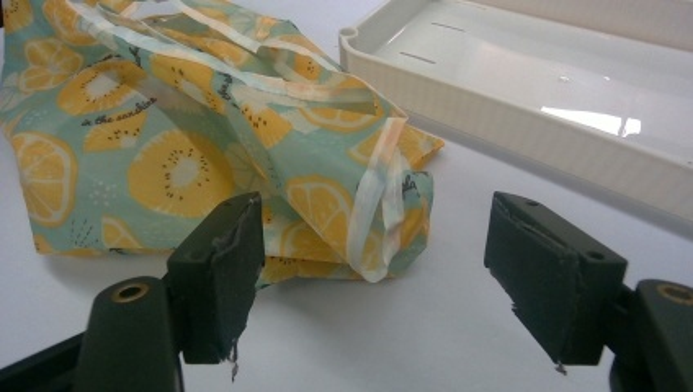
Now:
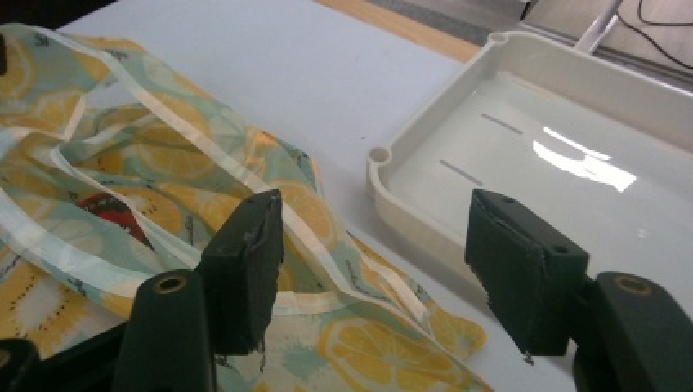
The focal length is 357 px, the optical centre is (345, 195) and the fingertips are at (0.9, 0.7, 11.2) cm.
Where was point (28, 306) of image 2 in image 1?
[94, 85]
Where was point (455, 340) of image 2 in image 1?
[418, 141]
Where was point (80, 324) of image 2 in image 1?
[133, 93]
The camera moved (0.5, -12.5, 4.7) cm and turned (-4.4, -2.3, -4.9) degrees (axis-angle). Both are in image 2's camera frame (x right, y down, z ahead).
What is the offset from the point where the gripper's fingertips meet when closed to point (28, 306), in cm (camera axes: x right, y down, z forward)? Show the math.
Same point in image 1: (94, 85)
Lens distortion: small
Without the rotation = (94, 85) rotated by (4.4, 2.3, 4.9) degrees = (119, 37)
Shift in y = 37 - 306 = -269 px
Pixels from centre = 37 - 195 = -158 px
Depth = (focal length × move down - pixels from centre × move ahead) / shift = (357 × (-12.5) - (-158) × 4.7) / (-269) = (-4462.5 - (-742.6)) / (-269) = -3719.9 / (-269) = 13.8 cm
Right of the camera = (x - centre x) × depth / focal length = (28 - 345) × 13.8 / 357 = -12.3 cm
Down from the camera = (y - centre y) × depth / focal length = (306 - 195) × 13.8 / 357 = 4.3 cm
From the fingertips = (right, down, depth) - fingertips = (-12.3, 4.3, 13.8) - (0.9, 0.7, 11.2) = (-13.2, 3.6, 2.6) cm
Between the fingers? no
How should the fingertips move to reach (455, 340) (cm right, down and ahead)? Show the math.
Same point in image 1: (418, 141)
Lens distortion: small
Without the rotation = (418, 141) rotated by (4.4, 2.3, 4.9) degrees = (440, 119)
Shift in y = 119 - 340 = -221 px
Pixels from centre = 119 - 195 = -76 px
Depth = (focal length × move down - pixels from centre × move ahead) / shift = (357 × (-12.5) - (-76) × 4.7) / (-221) = (-4462.5 - (-357.2)) / (-221) = -4105.3 / (-221) = 18.6 cm
Right of the camera = (x - centre x) × depth / focal length = (455 - 345) × 18.6 / 357 = 5.7 cm
Down from the camera = (y - centre y) × depth / focal length = (340 - 195) × 18.6 / 357 = 7.6 cm
From the fingertips = (right, down, depth) - fingertips = (5.7, 7.6, 18.6) - (0.9, 0.7, 11.2) = (4.8, 6.9, 7.4) cm
Between the fingers? no
